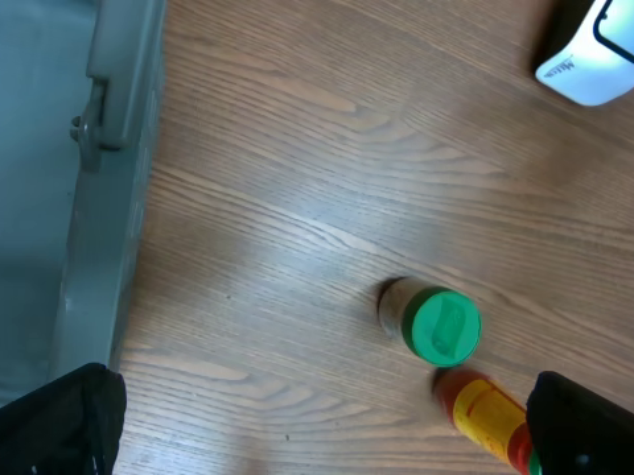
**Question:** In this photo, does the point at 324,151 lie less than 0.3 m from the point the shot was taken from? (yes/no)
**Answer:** no

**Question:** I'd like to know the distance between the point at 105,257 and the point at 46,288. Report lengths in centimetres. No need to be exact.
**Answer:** 18 cm

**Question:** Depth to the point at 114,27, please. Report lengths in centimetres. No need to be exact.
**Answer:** 20 cm

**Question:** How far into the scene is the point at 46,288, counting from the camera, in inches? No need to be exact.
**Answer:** 15 in

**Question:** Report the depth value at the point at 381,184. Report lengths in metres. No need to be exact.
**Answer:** 0.43 m

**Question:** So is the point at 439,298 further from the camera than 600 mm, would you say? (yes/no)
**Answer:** no

